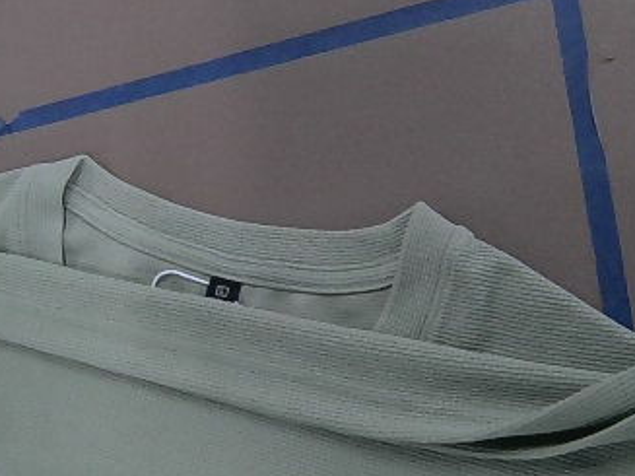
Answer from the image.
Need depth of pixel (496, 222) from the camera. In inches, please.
Pixel (496, 222) sits about 14.2 in away.

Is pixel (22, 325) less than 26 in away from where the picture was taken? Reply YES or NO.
YES.

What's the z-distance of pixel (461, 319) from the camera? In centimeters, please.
35.9 cm, roughly.

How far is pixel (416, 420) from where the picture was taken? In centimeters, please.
Roughly 35.3 cm.

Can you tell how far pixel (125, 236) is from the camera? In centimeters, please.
That's 40.9 cm.

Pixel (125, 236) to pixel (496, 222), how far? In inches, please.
Roughly 6.5 in in a straight line.

